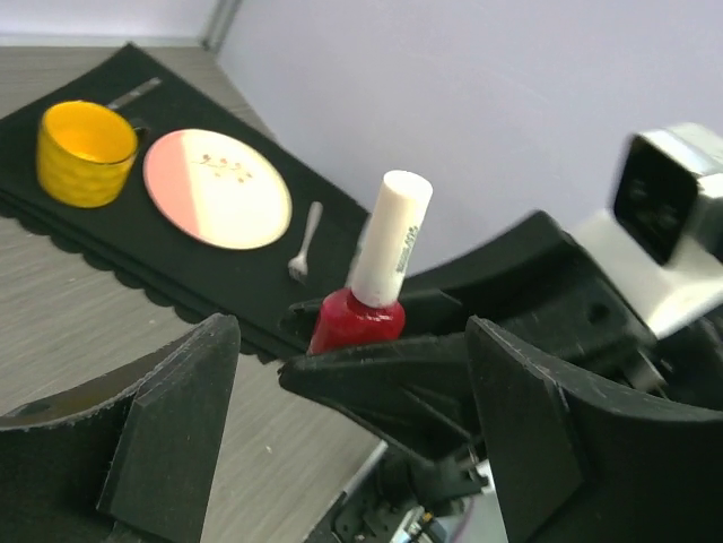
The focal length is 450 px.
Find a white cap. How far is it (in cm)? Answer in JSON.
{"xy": [404, 192], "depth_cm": 12.7}
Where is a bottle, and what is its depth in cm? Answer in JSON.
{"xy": [363, 313], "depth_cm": 15.4}
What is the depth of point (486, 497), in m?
0.648
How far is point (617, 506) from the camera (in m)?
0.066
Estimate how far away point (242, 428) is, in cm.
49.1
